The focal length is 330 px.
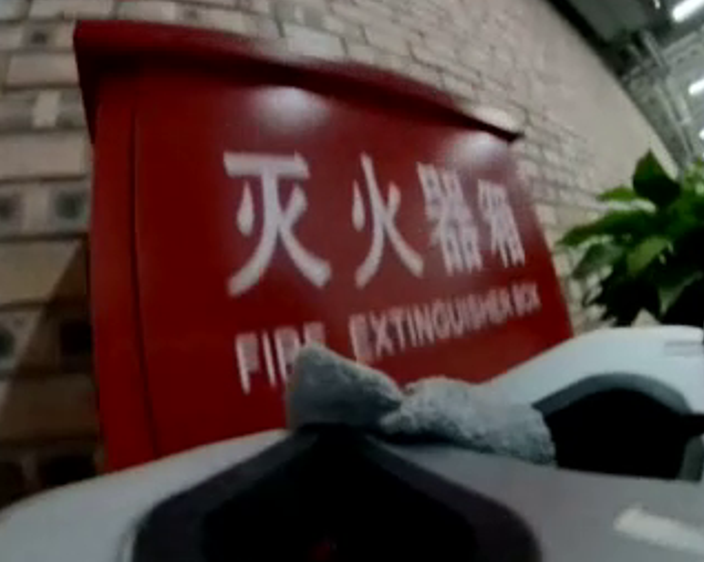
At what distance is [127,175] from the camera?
0.111 metres

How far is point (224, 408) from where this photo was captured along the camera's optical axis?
11.4 cm

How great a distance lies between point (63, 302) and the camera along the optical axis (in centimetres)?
23.2

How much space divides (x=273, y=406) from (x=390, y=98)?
19.4 centimetres

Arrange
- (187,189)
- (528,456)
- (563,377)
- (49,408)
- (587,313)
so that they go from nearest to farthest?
(528,456)
(563,377)
(187,189)
(49,408)
(587,313)

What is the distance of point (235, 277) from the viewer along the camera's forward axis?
0.417 ft

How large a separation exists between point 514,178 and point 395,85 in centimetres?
14.4

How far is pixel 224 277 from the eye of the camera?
4.91 inches

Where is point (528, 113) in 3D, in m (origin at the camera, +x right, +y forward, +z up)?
(0.516, 0.856, 0.471)

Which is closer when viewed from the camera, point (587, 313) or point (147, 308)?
point (147, 308)

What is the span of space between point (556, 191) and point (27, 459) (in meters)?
1.102

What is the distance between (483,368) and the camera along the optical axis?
0.641 feet

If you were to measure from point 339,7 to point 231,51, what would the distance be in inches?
22.26

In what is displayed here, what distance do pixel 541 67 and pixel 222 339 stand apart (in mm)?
1544

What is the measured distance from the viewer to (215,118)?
137mm

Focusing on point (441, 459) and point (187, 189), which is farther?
point (187, 189)

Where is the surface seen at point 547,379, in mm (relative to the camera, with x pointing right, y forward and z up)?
(66, 105, -33)

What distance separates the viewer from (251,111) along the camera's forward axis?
0.148 meters

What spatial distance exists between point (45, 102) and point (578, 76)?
2.275 metres

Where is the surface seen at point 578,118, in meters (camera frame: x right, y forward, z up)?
(0.970, 1.201, 0.664)

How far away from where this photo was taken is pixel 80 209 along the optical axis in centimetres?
25.3

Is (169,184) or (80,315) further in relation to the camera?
(80,315)

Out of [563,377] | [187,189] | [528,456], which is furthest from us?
[187,189]
